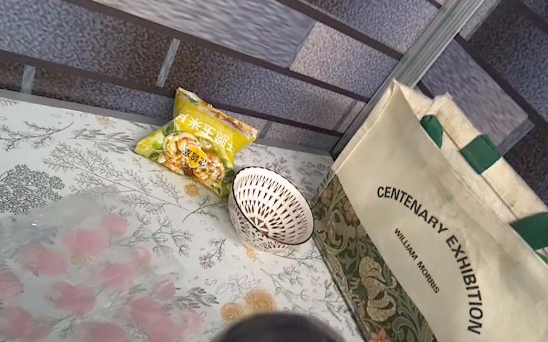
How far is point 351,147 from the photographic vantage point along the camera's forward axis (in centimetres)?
53.3

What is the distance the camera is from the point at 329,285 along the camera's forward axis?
0.53 m

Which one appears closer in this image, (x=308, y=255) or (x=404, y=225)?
(x=404, y=225)

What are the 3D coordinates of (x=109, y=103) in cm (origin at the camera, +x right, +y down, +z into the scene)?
(-22.2, -8.4, 55.7)

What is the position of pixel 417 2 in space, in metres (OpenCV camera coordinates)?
(0.231, -0.250, 0.657)

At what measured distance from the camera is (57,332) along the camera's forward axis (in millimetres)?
318

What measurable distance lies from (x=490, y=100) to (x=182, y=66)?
465 millimetres

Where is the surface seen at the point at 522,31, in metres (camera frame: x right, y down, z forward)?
(0.369, -0.193, 0.603)

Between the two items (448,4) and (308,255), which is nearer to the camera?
(308,255)

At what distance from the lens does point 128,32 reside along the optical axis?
50.4 centimetres

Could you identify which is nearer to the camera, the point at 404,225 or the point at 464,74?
the point at 404,225

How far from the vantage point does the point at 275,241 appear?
0.44m

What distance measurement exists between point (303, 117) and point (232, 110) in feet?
0.48

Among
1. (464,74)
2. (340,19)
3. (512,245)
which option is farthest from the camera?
(464,74)

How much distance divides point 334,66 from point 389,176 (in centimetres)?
26.4

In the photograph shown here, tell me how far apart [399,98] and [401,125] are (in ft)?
0.10

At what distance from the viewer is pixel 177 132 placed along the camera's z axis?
1.632 feet

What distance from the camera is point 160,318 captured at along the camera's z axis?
372 mm

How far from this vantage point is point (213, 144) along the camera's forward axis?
51.1 cm

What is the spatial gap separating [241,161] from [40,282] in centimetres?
32.1

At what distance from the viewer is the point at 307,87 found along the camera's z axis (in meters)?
0.69

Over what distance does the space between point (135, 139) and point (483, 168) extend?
17.35 inches

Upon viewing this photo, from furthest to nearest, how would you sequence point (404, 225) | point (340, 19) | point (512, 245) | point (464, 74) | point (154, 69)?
point (464, 74) → point (340, 19) → point (154, 69) → point (404, 225) → point (512, 245)
